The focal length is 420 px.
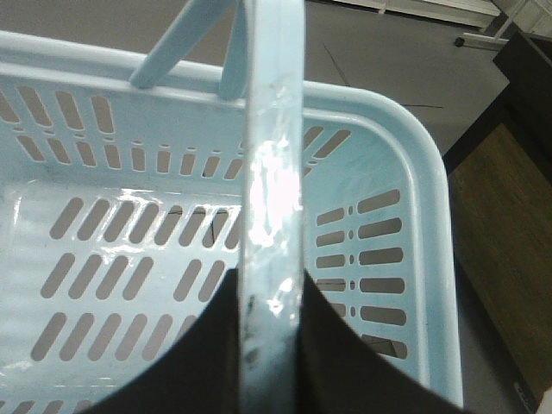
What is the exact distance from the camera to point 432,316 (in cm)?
21.0

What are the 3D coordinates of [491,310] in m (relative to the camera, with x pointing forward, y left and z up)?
(1.321, -0.691, -0.364)

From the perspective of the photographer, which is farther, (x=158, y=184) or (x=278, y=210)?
(x=158, y=184)

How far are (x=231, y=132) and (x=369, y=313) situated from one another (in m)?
0.139

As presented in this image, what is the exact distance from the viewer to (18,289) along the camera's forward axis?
11.23 inches

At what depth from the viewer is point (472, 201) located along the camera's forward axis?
54.21 inches

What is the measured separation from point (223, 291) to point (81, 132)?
189 mm

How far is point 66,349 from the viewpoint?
11.38 inches

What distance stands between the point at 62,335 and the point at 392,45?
259.7 centimetres

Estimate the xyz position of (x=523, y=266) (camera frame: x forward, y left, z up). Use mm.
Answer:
(1219, -730, -213)

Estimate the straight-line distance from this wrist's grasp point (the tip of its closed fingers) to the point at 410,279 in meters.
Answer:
0.126

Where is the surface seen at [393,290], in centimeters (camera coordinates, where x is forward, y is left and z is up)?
(24.1, -7.2, -5.6)

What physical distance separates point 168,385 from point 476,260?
4.861 feet

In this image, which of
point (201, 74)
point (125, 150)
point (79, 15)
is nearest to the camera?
point (201, 74)

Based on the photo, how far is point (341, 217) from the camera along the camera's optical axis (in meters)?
0.293

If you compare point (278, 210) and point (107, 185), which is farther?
point (107, 185)

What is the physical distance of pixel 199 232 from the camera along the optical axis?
0.328 meters

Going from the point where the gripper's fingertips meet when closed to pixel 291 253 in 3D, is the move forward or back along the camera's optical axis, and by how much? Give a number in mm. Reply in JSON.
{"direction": "back", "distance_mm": 27}

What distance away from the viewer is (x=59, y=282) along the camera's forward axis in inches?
11.66

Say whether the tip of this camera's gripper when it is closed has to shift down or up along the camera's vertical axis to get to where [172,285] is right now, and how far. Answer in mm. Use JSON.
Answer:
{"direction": "down", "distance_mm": 39}

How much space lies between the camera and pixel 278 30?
10.6cm

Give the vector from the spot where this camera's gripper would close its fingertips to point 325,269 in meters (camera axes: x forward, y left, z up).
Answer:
(0.177, -0.042, -0.025)

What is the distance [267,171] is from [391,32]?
111.46 inches

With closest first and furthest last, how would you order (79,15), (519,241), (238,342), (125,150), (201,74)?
(238,342) → (201,74) → (125,150) → (519,241) → (79,15)

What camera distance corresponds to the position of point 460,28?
298.3 centimetres

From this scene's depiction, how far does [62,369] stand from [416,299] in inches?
8.97

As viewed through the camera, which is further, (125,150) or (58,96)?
(125,150)
